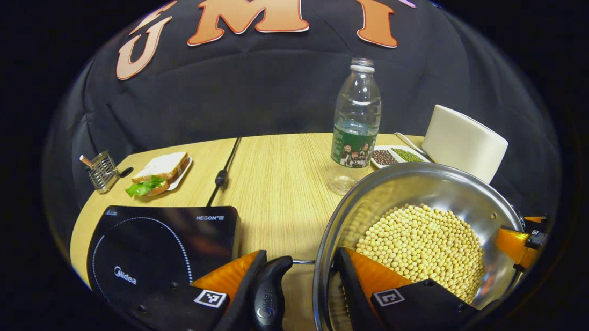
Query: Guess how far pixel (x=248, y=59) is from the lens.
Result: approximately 37 centimetres
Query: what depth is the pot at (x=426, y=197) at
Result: approximately 18 centimetres
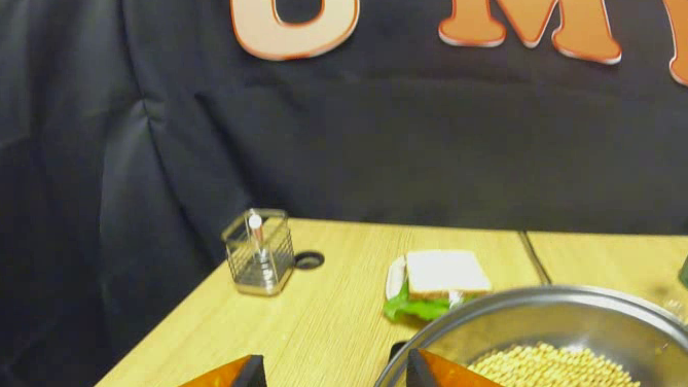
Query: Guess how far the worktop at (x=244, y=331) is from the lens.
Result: approximately 34 centimetres
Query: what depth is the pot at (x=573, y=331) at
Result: approximately 21 centimetres
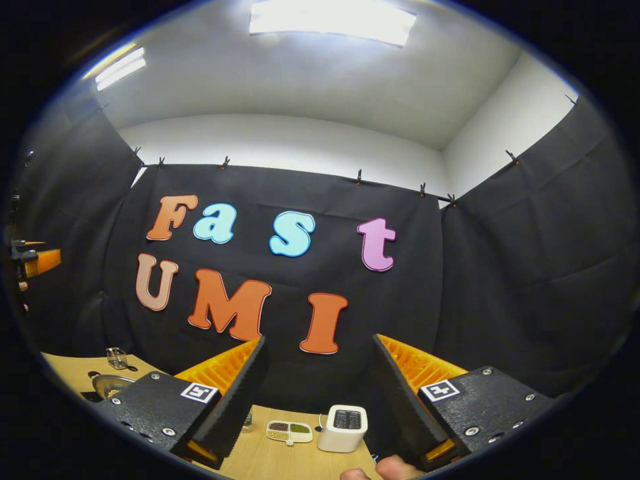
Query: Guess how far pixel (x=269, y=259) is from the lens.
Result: approximately 93 centimetres
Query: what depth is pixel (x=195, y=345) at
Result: approximately 76 centimetres
